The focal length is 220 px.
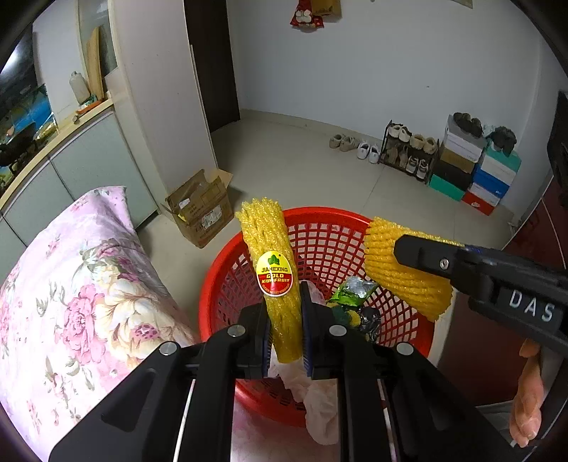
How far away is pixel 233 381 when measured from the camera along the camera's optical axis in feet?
0.192

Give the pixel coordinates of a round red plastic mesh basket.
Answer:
[355,217]

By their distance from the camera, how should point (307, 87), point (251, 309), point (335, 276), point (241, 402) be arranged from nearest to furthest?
point (251, 309), point (241, 402), point (335, 276), point (307, 87)

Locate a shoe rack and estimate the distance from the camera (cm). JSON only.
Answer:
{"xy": [408, 149], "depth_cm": 123.6}

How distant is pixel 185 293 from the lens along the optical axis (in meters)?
0.878

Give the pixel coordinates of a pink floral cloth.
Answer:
(71, 284)

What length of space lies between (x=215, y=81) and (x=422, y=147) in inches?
71.72

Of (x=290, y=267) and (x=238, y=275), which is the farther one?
(x=238, y=275)

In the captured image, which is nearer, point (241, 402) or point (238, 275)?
point (241, 402)

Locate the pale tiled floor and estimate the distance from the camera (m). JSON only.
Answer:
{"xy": [305, 167], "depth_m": 1.409}

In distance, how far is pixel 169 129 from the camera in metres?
0.744

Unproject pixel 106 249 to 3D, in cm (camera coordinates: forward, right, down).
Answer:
(19.0, -20.2, 1.5)

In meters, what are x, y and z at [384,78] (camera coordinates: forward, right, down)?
(1.133, 0.723, -1.119)

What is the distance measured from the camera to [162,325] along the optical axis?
15.1 centimetres

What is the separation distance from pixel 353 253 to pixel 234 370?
20.9cm

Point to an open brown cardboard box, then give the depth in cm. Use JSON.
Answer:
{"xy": [199, 206], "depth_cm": 90.8}

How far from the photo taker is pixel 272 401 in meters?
0.125

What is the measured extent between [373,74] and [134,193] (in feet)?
5.716

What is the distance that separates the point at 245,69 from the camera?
5.348 ft

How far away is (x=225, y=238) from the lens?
41.70 inches

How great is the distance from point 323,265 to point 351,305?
0.062 m

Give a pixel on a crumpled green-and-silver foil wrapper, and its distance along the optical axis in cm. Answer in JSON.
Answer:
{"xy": [351, 291], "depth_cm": 22.5}

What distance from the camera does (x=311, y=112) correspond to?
5.588 feet
